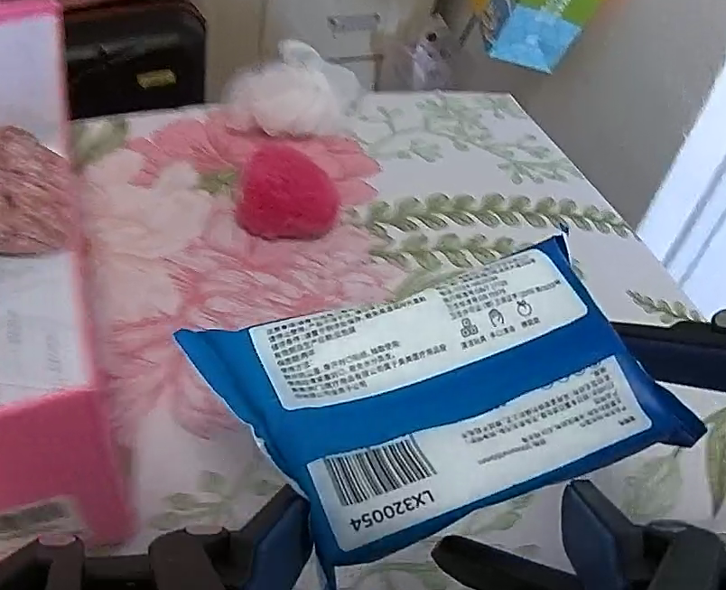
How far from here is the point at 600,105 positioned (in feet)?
2.830

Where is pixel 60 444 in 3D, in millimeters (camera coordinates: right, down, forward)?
(-93, 43, 186)

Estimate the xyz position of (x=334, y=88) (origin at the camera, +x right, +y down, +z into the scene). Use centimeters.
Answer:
(-2.2, -14.5, 45.7)

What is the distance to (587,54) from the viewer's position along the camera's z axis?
861 mm

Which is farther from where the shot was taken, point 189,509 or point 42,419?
point 189,509

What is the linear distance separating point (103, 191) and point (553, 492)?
31.3cm

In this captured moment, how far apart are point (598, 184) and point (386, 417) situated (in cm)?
82.1

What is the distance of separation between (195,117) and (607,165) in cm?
61.4

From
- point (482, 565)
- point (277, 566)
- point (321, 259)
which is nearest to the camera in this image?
point (277, 566)

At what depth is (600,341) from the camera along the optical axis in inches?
7.34

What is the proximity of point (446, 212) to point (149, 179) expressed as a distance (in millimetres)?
193

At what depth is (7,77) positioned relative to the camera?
0.359 m

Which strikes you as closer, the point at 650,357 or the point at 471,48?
the point at 650,357

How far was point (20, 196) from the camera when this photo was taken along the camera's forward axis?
33.4cm

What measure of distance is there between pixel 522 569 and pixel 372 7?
1.193 m

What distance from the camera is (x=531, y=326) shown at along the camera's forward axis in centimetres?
18.7

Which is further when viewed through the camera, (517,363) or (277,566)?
(517,363)

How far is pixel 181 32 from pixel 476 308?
0.798 m

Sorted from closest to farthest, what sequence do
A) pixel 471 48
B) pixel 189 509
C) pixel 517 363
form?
1. pixel 517 363
2. pixel 189 509
3. pixel 471 48

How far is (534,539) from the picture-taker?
0.284 metres

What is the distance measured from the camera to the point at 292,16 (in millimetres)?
1125

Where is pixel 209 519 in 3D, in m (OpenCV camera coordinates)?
(-0.067, 0.093, 0.269)

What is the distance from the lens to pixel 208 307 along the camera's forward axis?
34.9 cm
